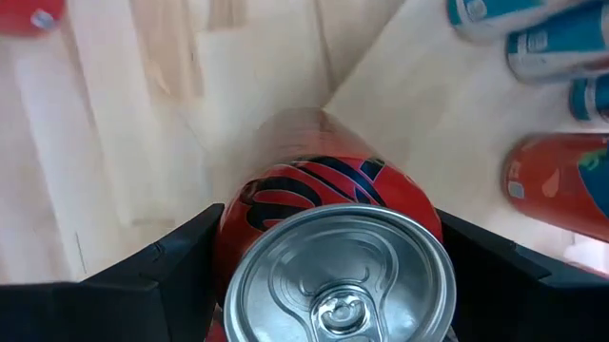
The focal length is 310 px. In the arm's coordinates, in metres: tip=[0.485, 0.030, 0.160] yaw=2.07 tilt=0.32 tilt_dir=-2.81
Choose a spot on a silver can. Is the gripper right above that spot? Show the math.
Silver can: at (343, 278)
Spot straight below the gripper: (332, 220)
Gap right in the picture ~ -0.004 m
Gap up in the picture ~ -0.005 m
Picture right, in the arm's axes = (cos(yaw), sin(yaw)) = (cos(2.07), sin(2.07)) = (-0.479, 0.878)
Picture up, in the arm's axes = (-sin(yaw), cos(yaw)) = (-0.878, -0.479)
Move = gap right * picture right + gap up * picture up = -0.004 * (-0.479, 0.878) + (-0.005) * (-0.878, -0.479) = (0.006, -0.001) m
New position = tip + move = (0.485, 0.030) + (0.006, -0.001) = (0.491, 0.029) m
Distance to move = sqrt(0.006**2 + (-0.001)**2) = 0.006 m
Lined up (within 0.02 m)? 0.006 < 0.02, so yes
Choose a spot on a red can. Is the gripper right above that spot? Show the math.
Red can: at (322, 169)
Spot straight below the gripper: (332, 220)
Gap right in the picture ~ -0.008 m
Gap up in the picture ~ 0.020 m
Picture right, in the arm's axes = (cos(yaw), sin(yaw)) = (cos(2.07), sin(2.07)) = (-0.479, 0.878)
Picture up, in the arm's axes = (-sin(yaw), cos(yaw)) = (-0.878, -0.479)
Move = gap right * picture right + gap up * picture up = -0.008 * (-0.479, 0.878) + 0.020 * (-0.878, -0.479) = (-0.014, -0.017) m
New position = tip + move = (0.485, 0.030) + (-0.014, -0.017) = (0.471, 0.013) m
Distance to move = sqrt((-0.014)**2 + (-0.017)**2) = 0.022 m
Lined up (within 0.02 m)? 0.022 >= 0.02, so no
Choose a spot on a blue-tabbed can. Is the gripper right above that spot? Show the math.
Blue-tabbed can: at (485, 19)
Spot straight below the gripper: (332, 220)
Gap right in the picture ~ 0.103 m
Gap up in the picture ~ 0.105 m
Picture right, in the arm's axes = (cos(yaw), sin(yaw)) = (cos(2.07), sin(2.07)) = (-0.479, 0.878)
Picture up, in the arm's axes = (-sin(yaw), cos(yaw)) = (-0.878, -0.479)
Move = gap right * picture right + gap up * picture up = 0.103 * (-0.479, 0.878) + 0.105 * (-0.878, -0.479) = (-0.142, 0.040) m
New position = tip + move = (0.485, 0.030) + (-0.142, 0.040) = (0.343, 0.070) m
Distance to move = sqrt((-0.142)**2 + 0.040**2) = 0.148 m
Lined up (within 0.02 m)? 0.148 >= 0.02, so no
